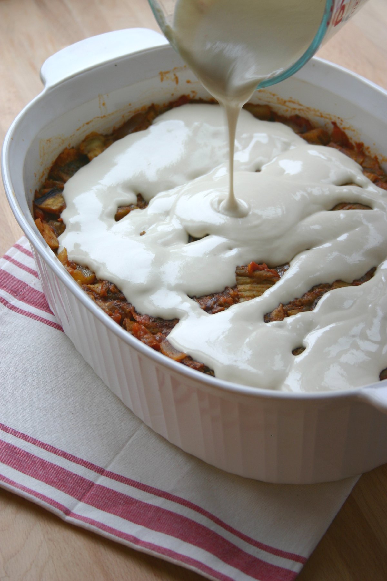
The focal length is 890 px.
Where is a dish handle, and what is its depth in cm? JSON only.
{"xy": [97, 53], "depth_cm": 70.5}
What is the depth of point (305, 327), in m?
0.59
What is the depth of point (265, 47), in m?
0.57
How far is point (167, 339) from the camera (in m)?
0.59
